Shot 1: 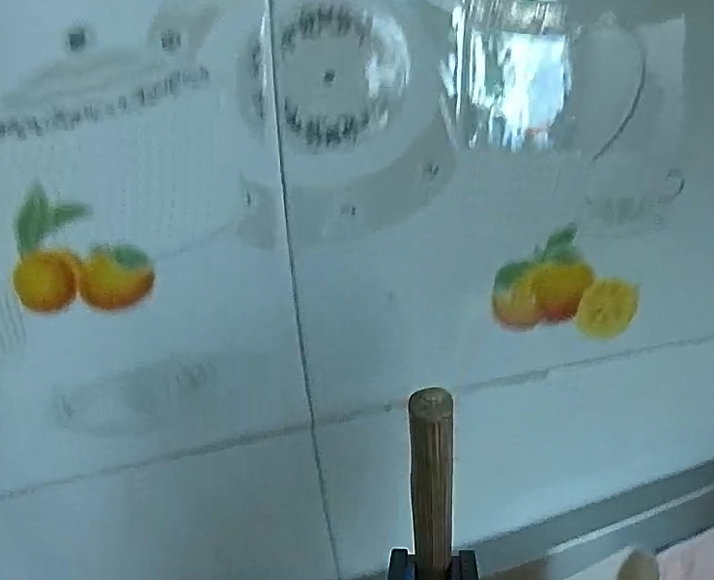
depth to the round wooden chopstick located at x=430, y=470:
4.0 inches
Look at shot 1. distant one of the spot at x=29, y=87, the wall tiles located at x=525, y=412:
The wall tiles located at x=525, y=412
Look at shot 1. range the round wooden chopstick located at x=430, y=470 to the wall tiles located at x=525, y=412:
9.5 inches
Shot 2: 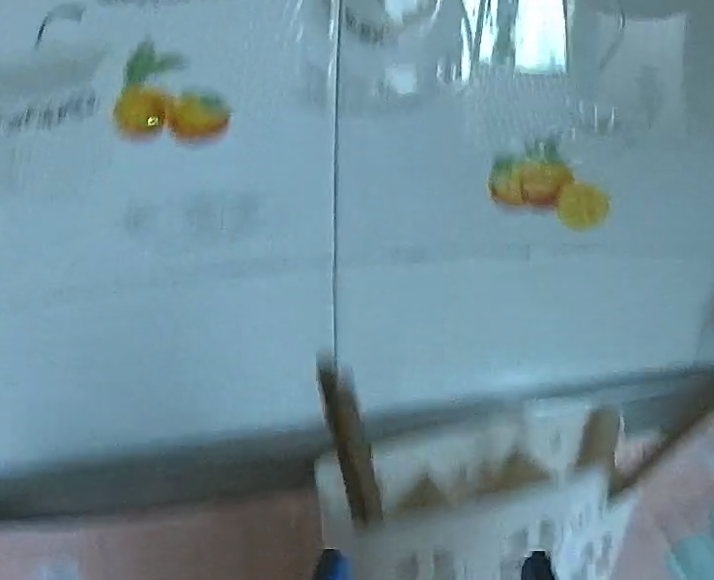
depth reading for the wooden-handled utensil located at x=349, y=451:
8.3 inches
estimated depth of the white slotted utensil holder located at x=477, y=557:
10.6 inches
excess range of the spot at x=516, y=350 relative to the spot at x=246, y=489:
2.3 inches
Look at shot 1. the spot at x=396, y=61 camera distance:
10.1 inches
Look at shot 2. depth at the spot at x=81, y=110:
11.7 inches
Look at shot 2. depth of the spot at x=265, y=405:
14.9 inches
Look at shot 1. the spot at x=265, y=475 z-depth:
11.4 inches
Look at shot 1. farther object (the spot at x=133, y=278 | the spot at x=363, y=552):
The spot at x=363, y=552
